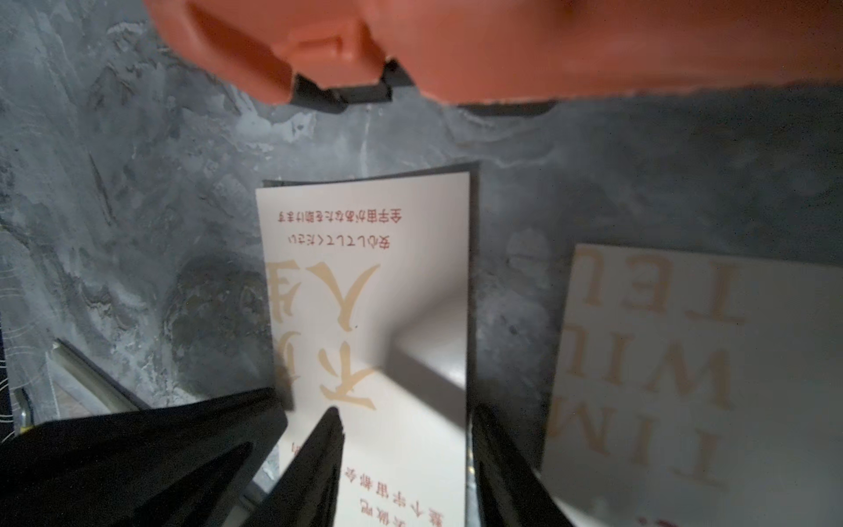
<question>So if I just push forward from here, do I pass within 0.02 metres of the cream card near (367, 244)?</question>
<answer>No</answer>
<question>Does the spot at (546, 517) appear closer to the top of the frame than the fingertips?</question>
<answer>No.</answer>
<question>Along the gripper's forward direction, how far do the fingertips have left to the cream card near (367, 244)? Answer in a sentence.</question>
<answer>The approach depth from the fingertips to the cream card near (367, 244) is about 0.037 metres.</answer>
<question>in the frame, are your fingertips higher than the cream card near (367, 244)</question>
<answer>No.</answer>
